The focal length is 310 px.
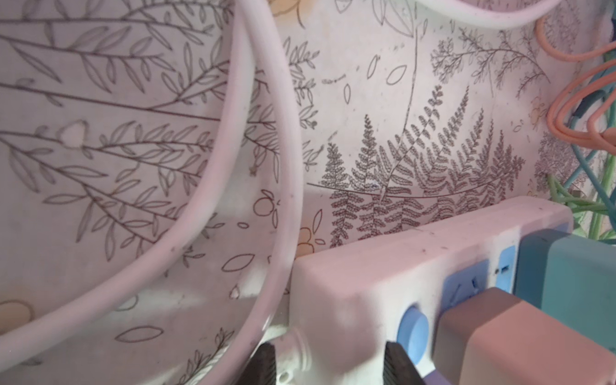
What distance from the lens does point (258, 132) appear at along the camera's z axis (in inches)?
3.86

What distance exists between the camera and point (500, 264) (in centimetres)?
13.9

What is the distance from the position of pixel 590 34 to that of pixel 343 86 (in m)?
0.230

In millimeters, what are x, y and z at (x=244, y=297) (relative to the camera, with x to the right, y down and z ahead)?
(-21, 33, 108)

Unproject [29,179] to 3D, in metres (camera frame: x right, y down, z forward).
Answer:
(-0.062, -0.003, 0.074)

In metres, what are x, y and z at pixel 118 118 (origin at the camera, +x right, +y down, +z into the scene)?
(-0.047, -0.017, 0.080)

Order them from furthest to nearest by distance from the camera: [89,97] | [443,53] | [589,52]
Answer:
1. [589,52]
2. [443,53]
3. [89,97]

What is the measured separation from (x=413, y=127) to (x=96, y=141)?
113 millimetres

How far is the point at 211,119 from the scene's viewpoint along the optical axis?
0.297 ft

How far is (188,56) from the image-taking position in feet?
0.277

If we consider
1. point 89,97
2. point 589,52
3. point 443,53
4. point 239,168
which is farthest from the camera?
point 589,52

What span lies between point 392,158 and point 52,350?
0.401ft

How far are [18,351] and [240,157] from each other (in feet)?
0.224

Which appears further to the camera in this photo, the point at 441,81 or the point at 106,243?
the point at 441,81

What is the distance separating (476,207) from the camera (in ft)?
0.568

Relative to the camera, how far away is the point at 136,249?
0.288ft

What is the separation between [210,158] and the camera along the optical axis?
0.297 ft

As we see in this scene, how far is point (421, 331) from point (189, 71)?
10.8 centimetres

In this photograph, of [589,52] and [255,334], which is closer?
[255,334]

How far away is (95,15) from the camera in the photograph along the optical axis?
2.90 inches

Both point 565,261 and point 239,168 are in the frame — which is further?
point 565,261

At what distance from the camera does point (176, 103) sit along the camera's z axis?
0.280ft

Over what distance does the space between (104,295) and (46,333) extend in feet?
0.044
